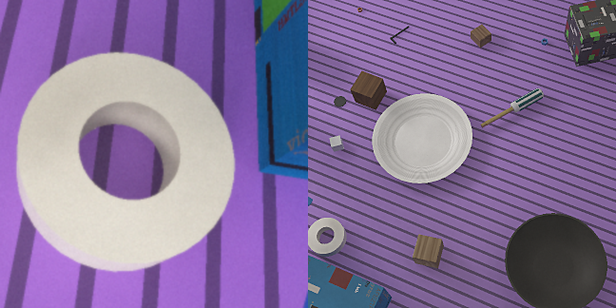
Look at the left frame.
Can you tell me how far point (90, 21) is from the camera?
183mm

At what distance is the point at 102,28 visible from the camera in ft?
0.603

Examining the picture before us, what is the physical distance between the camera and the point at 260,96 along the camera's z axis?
7.38 inches

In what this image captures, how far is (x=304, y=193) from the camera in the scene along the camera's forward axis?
0.183 m
